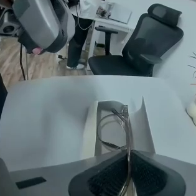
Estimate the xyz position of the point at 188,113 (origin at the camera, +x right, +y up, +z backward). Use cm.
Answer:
(27.3, -4.6, -19.8)

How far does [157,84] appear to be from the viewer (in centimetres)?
27.8

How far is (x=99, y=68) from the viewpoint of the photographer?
894mm

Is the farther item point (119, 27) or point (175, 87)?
point (119, 27)

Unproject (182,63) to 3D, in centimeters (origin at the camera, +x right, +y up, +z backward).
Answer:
(72.5, 34.5, -60.0)

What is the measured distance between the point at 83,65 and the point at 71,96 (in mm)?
1534

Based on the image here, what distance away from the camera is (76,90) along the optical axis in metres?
0.212

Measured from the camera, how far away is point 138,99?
21.6cm

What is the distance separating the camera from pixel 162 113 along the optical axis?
0.195m

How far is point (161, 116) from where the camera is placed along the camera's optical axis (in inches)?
7.38

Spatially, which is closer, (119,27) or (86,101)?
(86,101)

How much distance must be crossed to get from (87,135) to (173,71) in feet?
3.186

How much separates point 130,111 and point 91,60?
0.899 meters

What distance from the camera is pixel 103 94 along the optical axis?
0.212 metres

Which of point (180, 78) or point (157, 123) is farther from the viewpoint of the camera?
point (180, 78)

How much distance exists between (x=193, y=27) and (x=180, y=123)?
0.927 metres

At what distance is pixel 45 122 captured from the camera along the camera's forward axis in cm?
15.9
